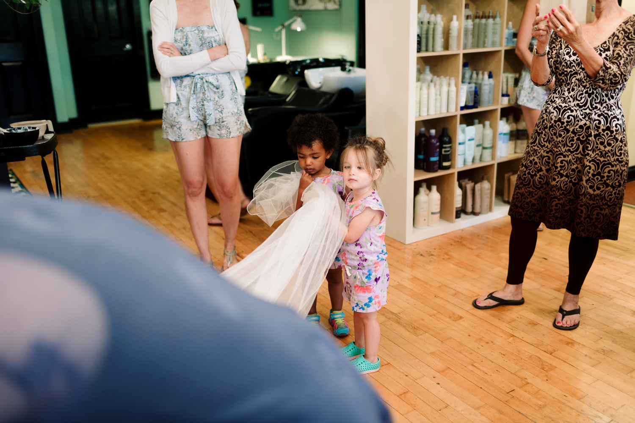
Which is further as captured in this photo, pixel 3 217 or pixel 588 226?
pixel 588 226

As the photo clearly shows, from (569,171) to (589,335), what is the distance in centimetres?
68

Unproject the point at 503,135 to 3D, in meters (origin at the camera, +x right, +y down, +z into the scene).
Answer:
(1.18, -0.48, 3.34)

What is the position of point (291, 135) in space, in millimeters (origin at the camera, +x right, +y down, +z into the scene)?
(-99, -296, 2029)

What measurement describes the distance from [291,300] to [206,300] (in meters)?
1.00

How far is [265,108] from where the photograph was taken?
143 inches

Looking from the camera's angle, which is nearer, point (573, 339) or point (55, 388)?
point (55, 388)

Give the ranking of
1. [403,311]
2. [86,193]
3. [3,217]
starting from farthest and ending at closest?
[86,193] → [403,311] → [3,217]

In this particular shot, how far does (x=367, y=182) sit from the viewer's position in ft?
5.64

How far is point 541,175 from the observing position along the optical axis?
210 cm

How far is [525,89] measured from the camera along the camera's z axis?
3.04 metres

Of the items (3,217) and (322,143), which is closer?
(3,217)

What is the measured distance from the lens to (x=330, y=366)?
0.35 meters

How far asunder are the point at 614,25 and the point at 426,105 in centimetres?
116

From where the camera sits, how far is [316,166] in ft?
6.40

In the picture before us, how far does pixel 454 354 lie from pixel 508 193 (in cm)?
187

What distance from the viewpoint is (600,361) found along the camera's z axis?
6.39 feet

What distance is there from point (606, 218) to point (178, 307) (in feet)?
6.74

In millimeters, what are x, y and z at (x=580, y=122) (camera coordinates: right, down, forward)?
(986, -336, 1967)

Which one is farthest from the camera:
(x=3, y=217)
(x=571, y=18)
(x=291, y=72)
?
(x=291, y=72)

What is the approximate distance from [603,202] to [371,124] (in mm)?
1441

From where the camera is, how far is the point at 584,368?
6.25 ft

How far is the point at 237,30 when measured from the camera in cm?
244
